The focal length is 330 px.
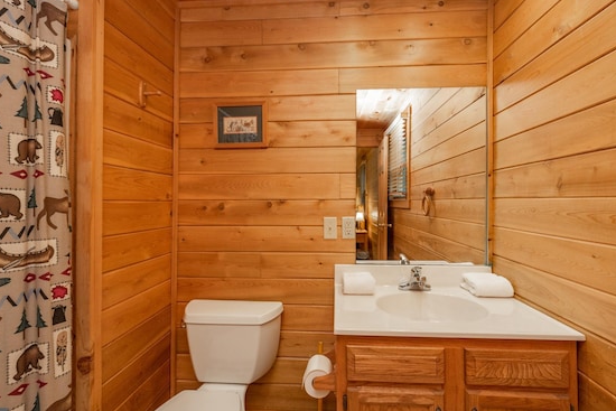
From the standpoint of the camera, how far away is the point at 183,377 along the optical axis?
72.5 inches

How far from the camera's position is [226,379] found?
1618mm

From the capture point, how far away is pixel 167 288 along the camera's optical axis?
5.75 ft

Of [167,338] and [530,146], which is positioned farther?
[167,338]

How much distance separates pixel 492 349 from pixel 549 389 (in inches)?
8.8

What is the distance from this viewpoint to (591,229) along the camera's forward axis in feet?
3.63

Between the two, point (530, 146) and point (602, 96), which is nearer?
point (602, 96)

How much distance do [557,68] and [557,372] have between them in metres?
1.08

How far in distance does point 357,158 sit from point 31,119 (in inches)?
55.2

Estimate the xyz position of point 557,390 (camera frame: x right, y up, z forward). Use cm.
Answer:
(85, -63, 120)

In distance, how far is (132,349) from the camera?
4.69 feet

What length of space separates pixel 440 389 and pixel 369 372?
0.84 feet

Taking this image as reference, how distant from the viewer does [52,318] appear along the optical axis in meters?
1.03

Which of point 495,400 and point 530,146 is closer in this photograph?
point 495,400

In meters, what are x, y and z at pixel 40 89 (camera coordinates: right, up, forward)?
(-0.85, 0.37, 0.98)

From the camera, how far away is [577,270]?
1178mm

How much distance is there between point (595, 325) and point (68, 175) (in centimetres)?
186

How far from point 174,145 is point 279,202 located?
675 millimetres

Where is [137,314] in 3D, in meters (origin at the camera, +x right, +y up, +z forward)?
(-0.78, -0.49, 1.46)

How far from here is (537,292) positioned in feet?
4.60

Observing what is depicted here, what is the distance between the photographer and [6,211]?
0.90 m

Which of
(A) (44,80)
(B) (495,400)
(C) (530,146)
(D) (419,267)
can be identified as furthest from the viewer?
(D) (419,267)

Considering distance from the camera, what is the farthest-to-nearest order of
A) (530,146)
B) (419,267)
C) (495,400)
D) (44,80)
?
1. (419,267)
2. (530,146)
3. (495,400)
4. (44,80)
